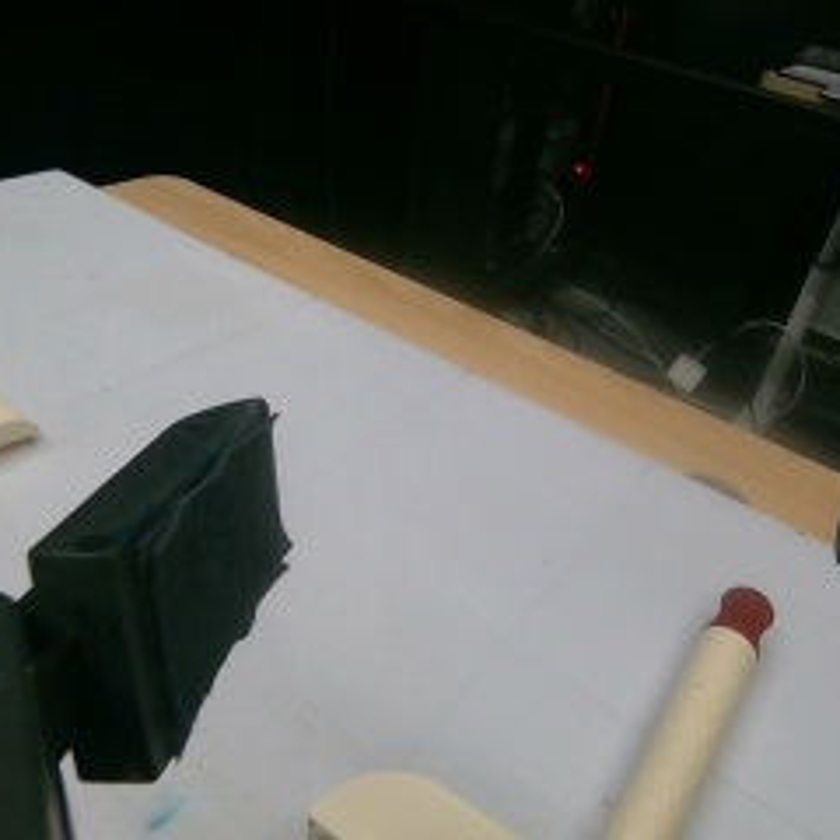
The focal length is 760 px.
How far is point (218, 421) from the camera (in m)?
0.092
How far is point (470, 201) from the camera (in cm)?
159.9
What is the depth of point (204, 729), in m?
0.246
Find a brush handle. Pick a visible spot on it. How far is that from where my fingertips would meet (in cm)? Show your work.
Where the fingertips would meet: at (559, 464), depth ≈ 11.2 cm
Brush handle: at (656, 799), depth ≈ 23.2 cm
Forward = object depth - fingertip depth = 23.2 - 11.2 = 12.0 cm
Right of the fingertips ≈ 3.9 cm
Down from the fingertips ≈ 11.0 cm
Total distance = sqrt(forward^2 + right^2 + down^2) = sqrt(12.0^2 + 3.9^2 + 11.0^2) = 16.7 cm
